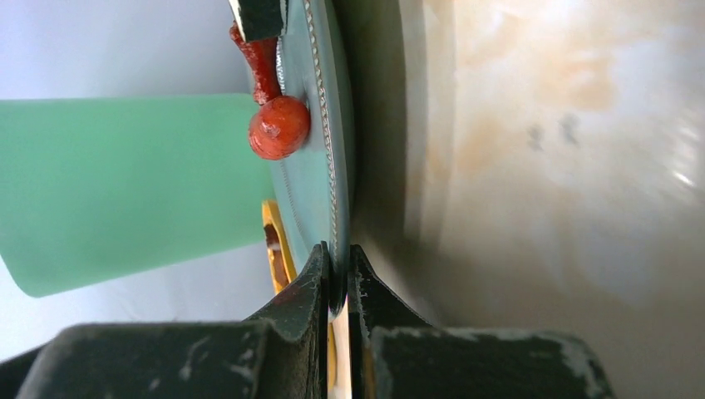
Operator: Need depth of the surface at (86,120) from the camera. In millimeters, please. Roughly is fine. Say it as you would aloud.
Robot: three hundred forty-four millimetres
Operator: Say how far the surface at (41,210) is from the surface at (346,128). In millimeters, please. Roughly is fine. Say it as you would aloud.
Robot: three hundred fifty-two millimetres
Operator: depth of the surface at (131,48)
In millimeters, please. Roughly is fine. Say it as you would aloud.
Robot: five hundred thirty-three millimetres
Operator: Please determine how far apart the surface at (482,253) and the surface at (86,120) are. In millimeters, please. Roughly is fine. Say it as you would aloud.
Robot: three hundred ninety-eight millimetres
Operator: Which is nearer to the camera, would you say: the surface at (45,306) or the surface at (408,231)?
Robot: the surface at (408,231)
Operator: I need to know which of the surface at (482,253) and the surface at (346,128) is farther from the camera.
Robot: the surface at (346,128)
